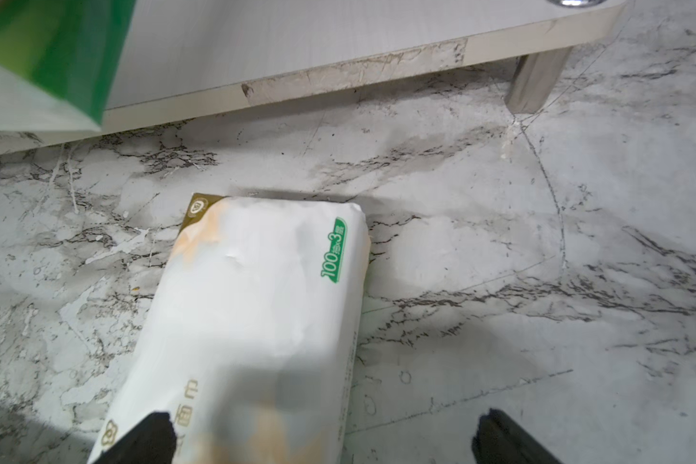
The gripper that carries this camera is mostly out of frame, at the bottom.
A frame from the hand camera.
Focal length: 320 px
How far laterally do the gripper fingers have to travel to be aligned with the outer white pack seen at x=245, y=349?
Left by 1.2 in.
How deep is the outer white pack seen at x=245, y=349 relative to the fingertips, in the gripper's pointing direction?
Around 1.2 in.
